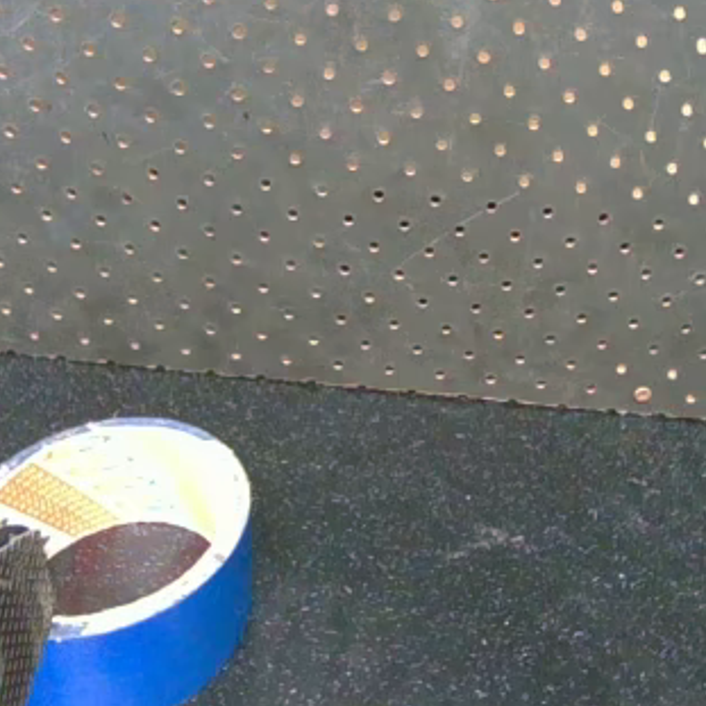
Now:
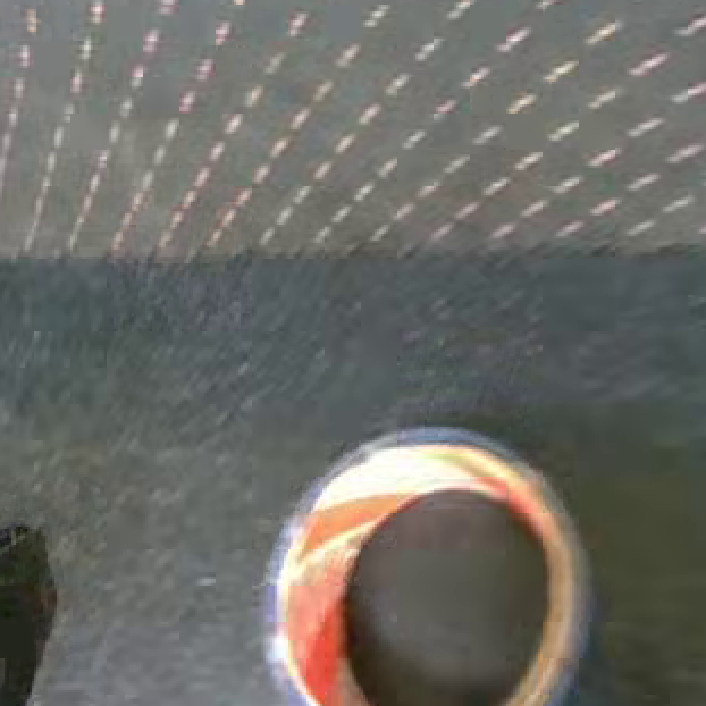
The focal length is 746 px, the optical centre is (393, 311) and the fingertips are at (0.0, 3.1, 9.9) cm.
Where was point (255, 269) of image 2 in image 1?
[14, 364]
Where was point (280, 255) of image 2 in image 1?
[41, 357]
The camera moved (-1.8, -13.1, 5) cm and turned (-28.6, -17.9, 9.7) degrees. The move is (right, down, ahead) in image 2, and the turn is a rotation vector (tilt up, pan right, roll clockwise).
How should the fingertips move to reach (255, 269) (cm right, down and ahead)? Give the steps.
Match in image 1: (14, 364)
Lens distortion: small
Corrected for the turn = (14, 364) rotated by (28.6, 17.9, -9.7) degrees = (243, 29)
Parallax in y = 29 - 269 = -240 px
Pixels from centre = 29 - 311 = -282 px
Depth = (focal length * move down - pixels from centre * move ahead) / parallax = (746 * (-13.1) - (-282) * 5) / (-240) = (-9772.6 - (-1410)) / (-240) = -8362.6 / (-240) = 34.8 cm
Right of the camera = (x - centre x) * depth / focal length = (255 - 393) * 34.8 / 746 = -6.4 cm
Down from the camera = (y - centre y) * depth / focal length = (269 - 311) * 34.8 / 746 = -2.0 cm
Offset = (right, down, depth) - fingertips = (-6.4, -2.0, 34.8) - (0.0, 3.1, 9.9) = (-6.4, -5.1, 24.9) cm
Would closing now pinch that exact spot? no
